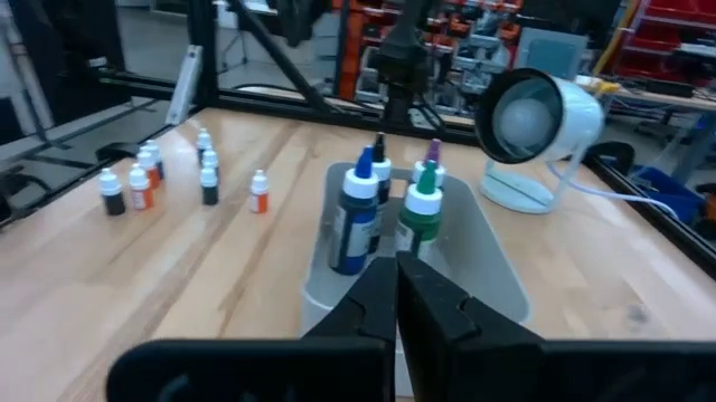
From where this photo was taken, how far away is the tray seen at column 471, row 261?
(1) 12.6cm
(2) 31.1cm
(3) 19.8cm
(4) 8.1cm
(2)
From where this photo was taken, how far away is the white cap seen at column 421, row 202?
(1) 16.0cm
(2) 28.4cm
(2)
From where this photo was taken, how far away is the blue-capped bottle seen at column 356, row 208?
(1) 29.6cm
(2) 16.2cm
(1)
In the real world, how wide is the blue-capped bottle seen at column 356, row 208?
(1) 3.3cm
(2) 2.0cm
(1)
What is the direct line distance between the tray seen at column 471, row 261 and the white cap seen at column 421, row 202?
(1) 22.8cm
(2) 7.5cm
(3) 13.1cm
(2)
